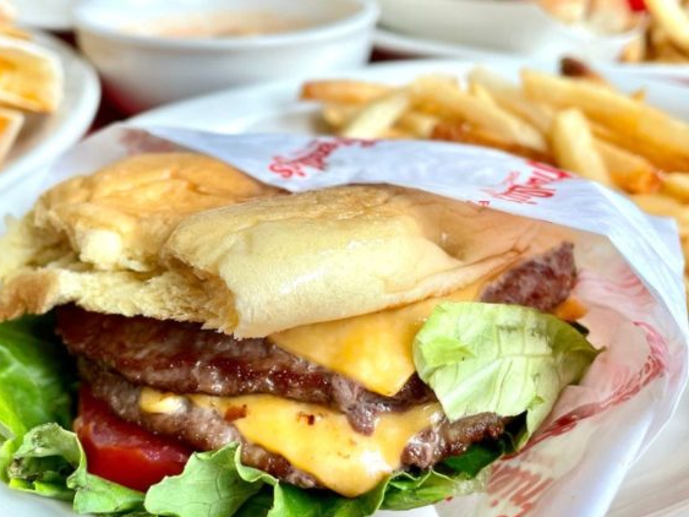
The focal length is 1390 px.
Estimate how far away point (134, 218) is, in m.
0.29
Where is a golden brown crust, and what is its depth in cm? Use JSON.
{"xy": [241, 246], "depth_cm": 26.6}
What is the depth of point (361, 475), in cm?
26.3
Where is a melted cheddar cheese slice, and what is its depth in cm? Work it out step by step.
Position in the image: (316, 435)
Edge pixels: (140, 401), (402, 452)
Size in pixels = sqrt((402 - 140)^2 + (452 - 401)^2) = 267 px
Actual size ≈ 5.1 cm
Depth = focal length * actual size / size in pixels = 1390 * 5.1 / 267 = 26.6 cm
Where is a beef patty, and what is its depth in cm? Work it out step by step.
Position in the image: (274, 371)
Edge pixels: (87, 382), (568, 294)
Size in pixels = sqrt((568 - 87)^2 + (382 - 294)^2) = 489 px
Actual size ≈ 9.6 cm
Depth = focal length * actual size / size in pixels = 1390 * 9.6 / 489 = 27.3 cm
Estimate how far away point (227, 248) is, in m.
0.27
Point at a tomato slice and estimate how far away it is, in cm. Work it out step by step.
Position in the image: (125, 446)
Edge pixels: (77, 418), (175, 474)
Size in pixels = sqrt((175 - 77)^2 + (474 - 418)^2) = 113 px
Actual size ≈ 2.3 cm
Depth = focal length * actual size / size in pixels = 1390 * 2.3 / 113 = 28.3 cm
